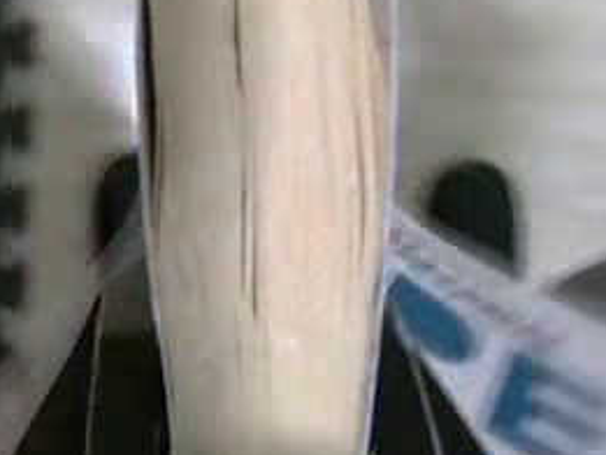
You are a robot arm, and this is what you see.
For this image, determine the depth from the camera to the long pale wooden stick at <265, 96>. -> 6.5 centimetres
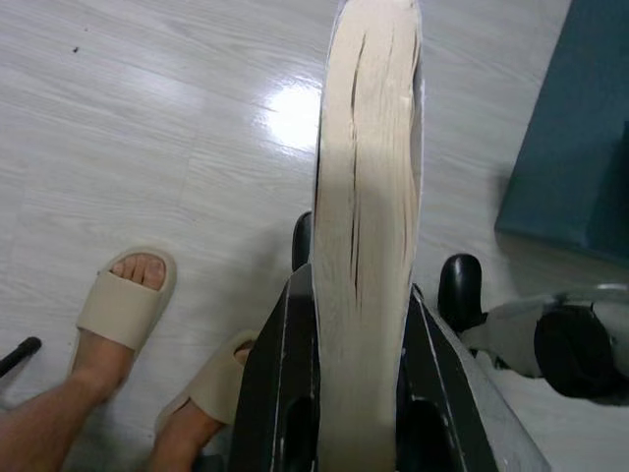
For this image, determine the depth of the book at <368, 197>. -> 6.4 centimetres
